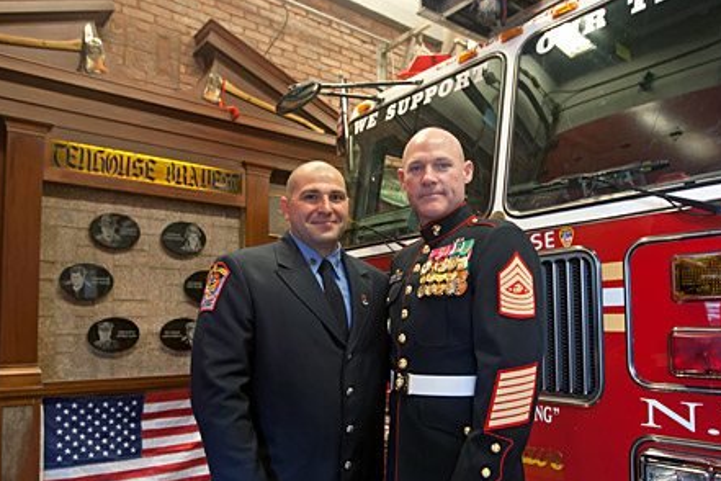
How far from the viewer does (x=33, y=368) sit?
392 centimetres

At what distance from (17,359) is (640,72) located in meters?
3.94

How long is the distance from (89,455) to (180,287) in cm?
138

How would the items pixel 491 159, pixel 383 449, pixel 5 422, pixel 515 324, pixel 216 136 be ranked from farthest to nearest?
1. pixel 216 136
2. pixel 5 422
3. pixel 491 159
4. pixel 383 449
5. pixel 515 324

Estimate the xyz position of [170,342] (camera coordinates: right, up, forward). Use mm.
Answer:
(-1457, -808, 4572)

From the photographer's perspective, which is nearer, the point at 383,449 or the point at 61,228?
the point at 383,449

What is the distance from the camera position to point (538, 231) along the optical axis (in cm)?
214

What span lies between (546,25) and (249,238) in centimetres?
324

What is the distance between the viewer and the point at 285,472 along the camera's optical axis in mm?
1667

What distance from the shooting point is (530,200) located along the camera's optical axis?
221 centimetres

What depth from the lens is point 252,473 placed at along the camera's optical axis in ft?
5.14

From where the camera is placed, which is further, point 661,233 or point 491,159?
point 491,159

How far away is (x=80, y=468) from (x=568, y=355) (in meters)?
3.60

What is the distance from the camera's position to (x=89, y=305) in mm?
4304

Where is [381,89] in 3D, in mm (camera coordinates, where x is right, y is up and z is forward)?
(129, 814, 3290)

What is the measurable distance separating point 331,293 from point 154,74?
389 centimetres

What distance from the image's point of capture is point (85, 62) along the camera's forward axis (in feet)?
14.7

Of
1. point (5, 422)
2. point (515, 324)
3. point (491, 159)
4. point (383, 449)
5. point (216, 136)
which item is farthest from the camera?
point (216, 136)

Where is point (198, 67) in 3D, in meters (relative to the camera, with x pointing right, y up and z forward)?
(-1.38, 1.46, 5.34)

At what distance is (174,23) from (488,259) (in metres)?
4.60

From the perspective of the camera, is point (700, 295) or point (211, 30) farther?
point (211, 30)

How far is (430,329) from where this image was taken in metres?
1.62

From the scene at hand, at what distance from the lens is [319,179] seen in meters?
1.88
